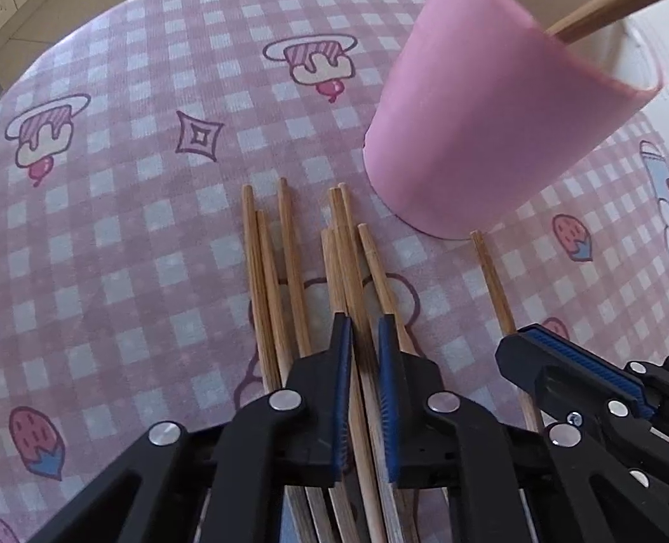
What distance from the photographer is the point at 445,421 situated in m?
0.074

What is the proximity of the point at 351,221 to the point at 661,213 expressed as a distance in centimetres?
23.4

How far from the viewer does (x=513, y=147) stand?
0.343 feet

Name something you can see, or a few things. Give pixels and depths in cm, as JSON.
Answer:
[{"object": "cup", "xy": [496, 104], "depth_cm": 9.3}]

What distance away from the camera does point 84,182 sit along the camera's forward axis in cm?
14.6

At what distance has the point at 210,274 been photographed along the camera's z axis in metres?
0.146

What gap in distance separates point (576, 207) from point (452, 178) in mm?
115

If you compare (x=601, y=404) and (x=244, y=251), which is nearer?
(x=601, y=404)

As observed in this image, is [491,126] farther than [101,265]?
No

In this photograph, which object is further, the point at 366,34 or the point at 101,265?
the point at 366,34

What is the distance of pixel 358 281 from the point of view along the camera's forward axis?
0.152 metres

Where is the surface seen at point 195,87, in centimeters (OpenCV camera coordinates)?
(-7.1, -8.9, 17.0)

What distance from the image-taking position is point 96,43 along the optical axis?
6.63 inches

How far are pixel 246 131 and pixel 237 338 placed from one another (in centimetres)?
9.1

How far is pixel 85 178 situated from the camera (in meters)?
0.147

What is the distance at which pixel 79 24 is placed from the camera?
38.44 inches

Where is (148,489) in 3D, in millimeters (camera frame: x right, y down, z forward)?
(-33, 39, 55)

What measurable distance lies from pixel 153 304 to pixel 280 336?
50 millimetres
